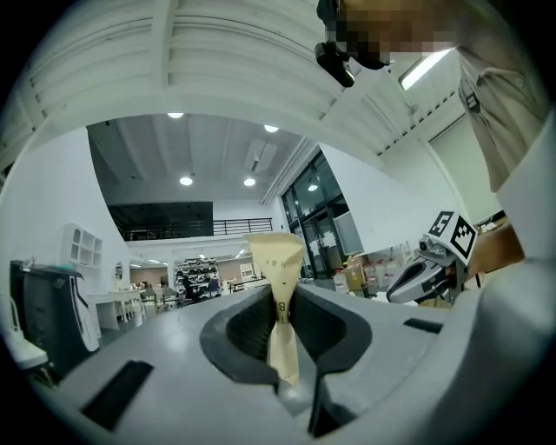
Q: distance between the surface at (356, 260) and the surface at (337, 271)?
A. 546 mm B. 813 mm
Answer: A.
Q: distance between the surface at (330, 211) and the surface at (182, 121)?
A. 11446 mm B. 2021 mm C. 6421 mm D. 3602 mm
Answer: C.
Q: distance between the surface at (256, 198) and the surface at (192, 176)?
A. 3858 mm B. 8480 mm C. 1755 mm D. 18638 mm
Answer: A.
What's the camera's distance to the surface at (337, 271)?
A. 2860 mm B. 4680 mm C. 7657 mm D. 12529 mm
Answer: A.
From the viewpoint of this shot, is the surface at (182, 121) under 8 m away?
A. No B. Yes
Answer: B.
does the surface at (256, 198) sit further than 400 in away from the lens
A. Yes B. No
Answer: B.
